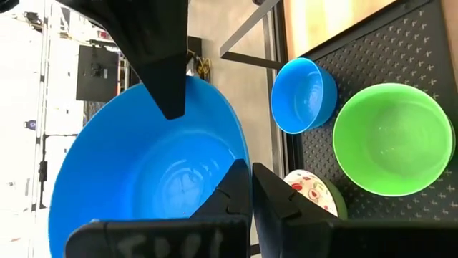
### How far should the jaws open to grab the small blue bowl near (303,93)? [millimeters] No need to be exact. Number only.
113

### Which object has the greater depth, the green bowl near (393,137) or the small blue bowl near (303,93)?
small blue bowl

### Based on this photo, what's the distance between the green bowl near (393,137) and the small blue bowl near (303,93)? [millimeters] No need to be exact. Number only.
167

